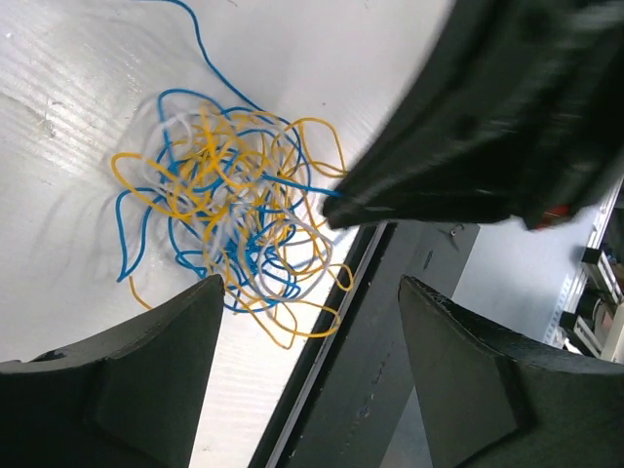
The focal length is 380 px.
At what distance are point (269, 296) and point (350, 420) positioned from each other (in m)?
0.158

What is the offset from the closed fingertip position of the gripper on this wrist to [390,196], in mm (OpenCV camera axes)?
(34, -35, 11)

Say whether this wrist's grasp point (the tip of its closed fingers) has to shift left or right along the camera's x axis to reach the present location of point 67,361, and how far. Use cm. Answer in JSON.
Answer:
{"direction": "left", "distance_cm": 4.3}

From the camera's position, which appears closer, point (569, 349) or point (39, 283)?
point (39, 283)

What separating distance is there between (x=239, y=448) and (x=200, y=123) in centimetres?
22.4

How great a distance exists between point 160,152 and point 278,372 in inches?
6.92

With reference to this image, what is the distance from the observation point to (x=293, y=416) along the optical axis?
1.001ft

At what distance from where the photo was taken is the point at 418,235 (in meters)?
0.356

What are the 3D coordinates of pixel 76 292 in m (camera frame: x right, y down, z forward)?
(-0.118, 0.026, 0.189)

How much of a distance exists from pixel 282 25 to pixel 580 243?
66.1 centimetres

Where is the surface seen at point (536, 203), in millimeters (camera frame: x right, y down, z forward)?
(87, -14, 148)

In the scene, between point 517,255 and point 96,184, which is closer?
point 96,184

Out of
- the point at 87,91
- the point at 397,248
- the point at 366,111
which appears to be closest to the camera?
the point at 87,91

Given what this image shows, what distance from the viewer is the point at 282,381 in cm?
28.8

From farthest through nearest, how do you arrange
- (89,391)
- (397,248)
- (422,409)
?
(397,248) → (422,409) → (89,391)

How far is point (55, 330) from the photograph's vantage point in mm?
186

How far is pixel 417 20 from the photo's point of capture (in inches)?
12.16

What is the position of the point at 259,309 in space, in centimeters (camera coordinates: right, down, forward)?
(-3.7, 4.7, 26.2)

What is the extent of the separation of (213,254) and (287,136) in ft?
0.296

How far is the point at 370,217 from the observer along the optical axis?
17.4cm

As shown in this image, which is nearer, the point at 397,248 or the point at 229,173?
the point at 229,173

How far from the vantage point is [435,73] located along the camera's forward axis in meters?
0.129

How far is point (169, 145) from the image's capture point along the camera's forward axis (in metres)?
0.204

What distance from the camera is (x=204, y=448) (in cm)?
25.4

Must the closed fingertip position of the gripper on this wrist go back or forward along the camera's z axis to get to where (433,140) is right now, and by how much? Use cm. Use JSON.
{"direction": "back", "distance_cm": 1.9}

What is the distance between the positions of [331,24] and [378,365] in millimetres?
282

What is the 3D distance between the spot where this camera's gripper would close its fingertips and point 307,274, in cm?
13.5
